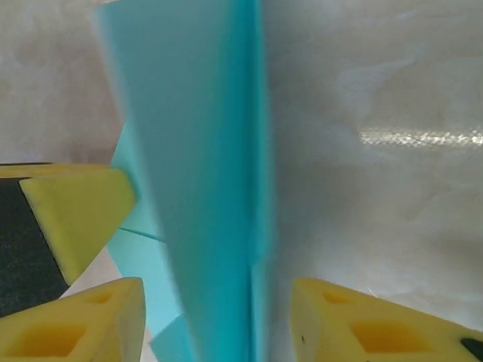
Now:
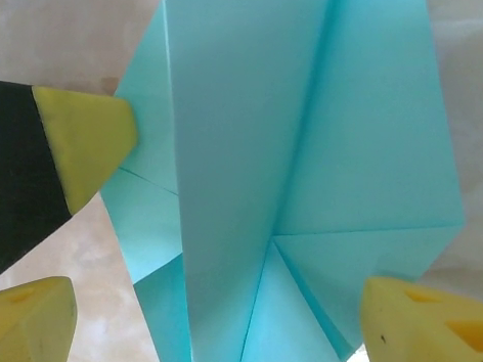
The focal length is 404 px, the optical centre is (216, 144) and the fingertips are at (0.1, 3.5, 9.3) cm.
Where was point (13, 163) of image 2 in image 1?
[12, 247]
